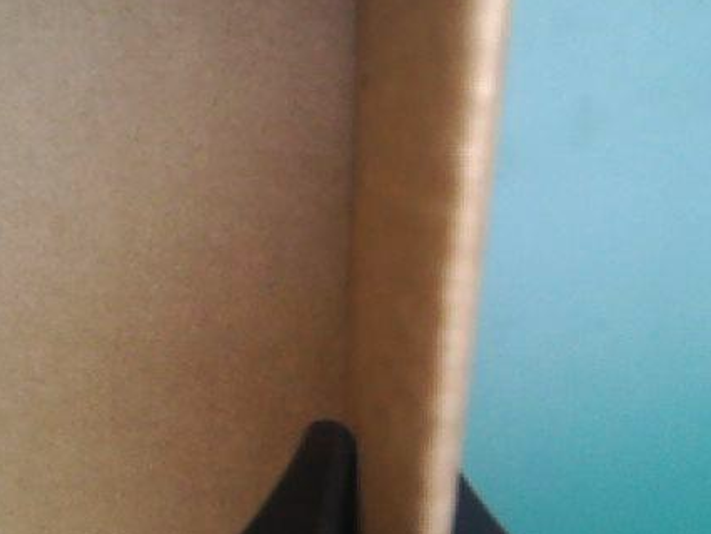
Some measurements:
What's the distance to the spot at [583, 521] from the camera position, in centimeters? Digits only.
21.5
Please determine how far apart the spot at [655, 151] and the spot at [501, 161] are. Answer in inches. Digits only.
1.6
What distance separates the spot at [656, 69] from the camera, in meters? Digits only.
0.204
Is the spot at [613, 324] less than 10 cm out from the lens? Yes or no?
no
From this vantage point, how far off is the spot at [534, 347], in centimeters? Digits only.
20.7
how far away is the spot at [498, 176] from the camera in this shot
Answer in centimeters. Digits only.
20.0
